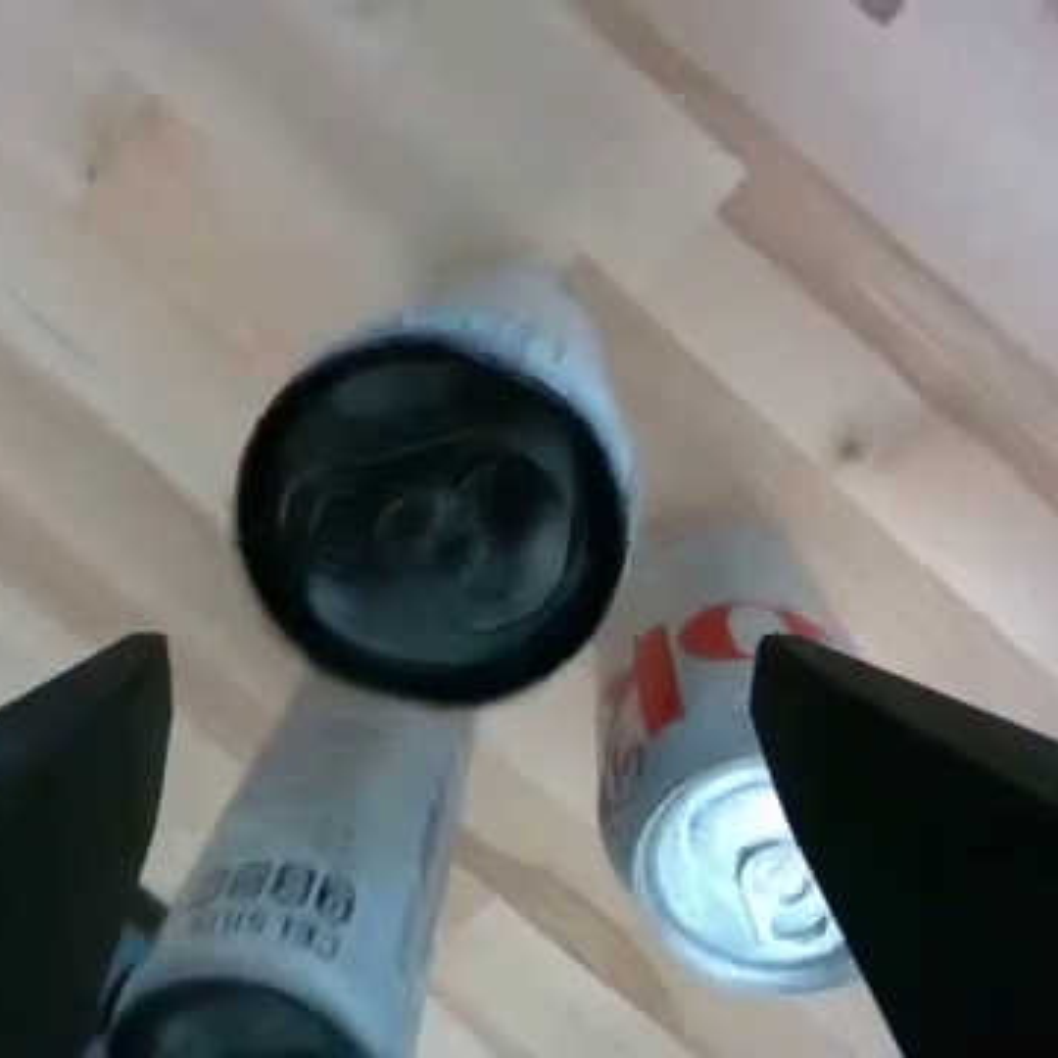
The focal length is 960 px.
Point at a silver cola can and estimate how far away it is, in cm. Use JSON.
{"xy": [280, 971], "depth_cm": 16.8}
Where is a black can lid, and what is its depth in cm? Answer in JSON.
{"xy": [433, 515], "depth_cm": 13.0}
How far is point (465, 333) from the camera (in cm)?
12.4
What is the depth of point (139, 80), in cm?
26.8
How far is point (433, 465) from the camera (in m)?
0.129
